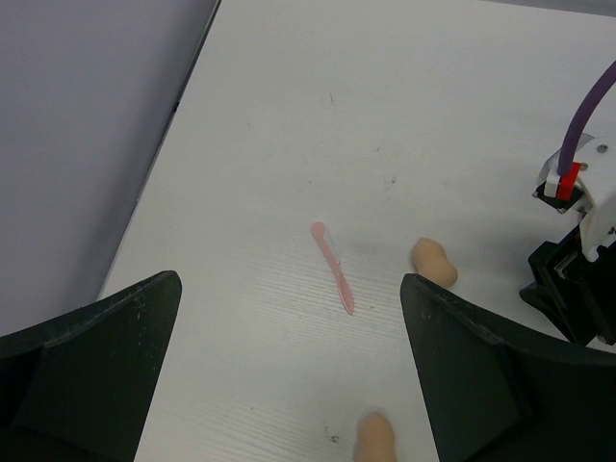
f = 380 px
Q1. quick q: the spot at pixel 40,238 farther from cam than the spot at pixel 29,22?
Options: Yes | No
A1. Yes

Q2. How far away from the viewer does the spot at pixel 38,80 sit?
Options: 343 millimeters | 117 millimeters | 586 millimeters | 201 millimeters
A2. 343 millimeters

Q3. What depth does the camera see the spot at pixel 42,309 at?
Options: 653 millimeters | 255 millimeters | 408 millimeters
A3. 408 millimeters

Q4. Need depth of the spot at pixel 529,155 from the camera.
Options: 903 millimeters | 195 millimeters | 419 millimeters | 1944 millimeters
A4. 419 millimeters

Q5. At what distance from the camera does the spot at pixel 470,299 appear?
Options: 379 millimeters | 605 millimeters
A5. 379 millimeters

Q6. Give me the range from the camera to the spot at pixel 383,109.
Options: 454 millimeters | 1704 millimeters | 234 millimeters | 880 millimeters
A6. 454 millimeters

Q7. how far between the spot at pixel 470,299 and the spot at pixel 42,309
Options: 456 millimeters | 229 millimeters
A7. 456 millimeters

